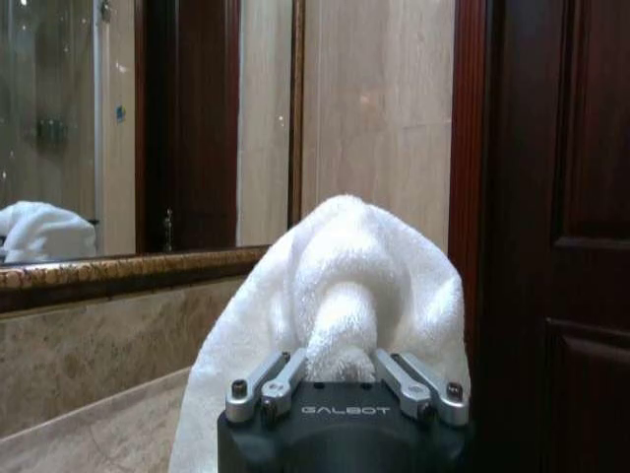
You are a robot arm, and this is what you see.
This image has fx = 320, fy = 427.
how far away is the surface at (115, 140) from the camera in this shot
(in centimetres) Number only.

158

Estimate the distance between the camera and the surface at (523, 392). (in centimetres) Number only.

71

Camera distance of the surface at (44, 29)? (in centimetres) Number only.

182

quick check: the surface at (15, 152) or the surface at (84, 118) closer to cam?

surface at (84, 118)

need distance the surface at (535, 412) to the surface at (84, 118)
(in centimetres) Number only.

197

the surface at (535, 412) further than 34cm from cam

Yes.

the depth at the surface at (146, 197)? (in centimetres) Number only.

143

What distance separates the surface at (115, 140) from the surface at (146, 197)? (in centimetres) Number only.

35

